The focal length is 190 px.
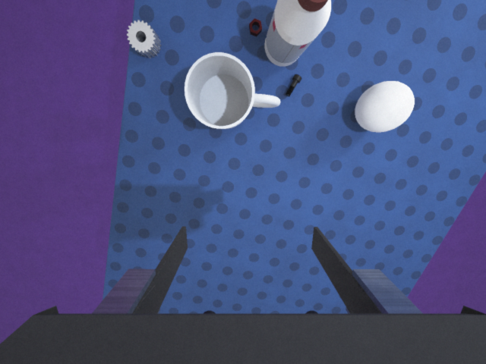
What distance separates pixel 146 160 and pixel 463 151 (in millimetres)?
531

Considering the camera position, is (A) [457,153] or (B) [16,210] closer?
(A) [457,153]

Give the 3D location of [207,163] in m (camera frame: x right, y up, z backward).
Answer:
(-0.058, 0.031, -0.315)

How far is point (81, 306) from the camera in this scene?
1474 mm

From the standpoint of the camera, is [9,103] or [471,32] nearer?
[471,32]

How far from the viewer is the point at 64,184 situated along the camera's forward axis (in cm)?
121.0

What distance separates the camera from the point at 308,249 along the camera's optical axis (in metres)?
0.365

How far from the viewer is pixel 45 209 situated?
1.253 metres

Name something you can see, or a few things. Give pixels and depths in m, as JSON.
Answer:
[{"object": "nut", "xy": [258, 24], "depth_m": 0.260}, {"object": "bolt", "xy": [293, 84], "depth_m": 0.277}, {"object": "bottle", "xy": [295, 29], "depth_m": 0.188}, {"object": "ball", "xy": [384, 106], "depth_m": 0.240}, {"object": "gear", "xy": [139, 37], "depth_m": 0.253}, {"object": "mug", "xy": [223, 91], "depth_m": 0.282}]

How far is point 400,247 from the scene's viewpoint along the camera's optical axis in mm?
370

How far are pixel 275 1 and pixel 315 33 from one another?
0.118 m

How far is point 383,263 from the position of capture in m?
0.380

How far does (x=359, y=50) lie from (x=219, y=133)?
0.238m

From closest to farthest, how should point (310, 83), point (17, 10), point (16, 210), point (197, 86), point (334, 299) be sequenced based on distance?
point (197, 86), point (310, 83), point (334, 299), point (17, 10), point (16, 210)

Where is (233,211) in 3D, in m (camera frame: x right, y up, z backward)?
(-0.018, -0.054, -0.339)

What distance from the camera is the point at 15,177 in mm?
1191

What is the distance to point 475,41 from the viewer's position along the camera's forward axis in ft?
0.913

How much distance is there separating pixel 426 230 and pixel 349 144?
24.0 centimetres
